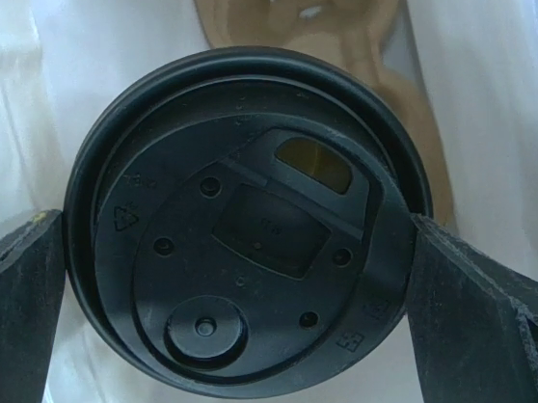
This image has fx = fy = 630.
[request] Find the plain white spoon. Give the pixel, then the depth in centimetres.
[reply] not in this picture
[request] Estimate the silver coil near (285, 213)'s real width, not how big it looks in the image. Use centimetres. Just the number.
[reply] silver coil not visible
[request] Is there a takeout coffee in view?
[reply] yes
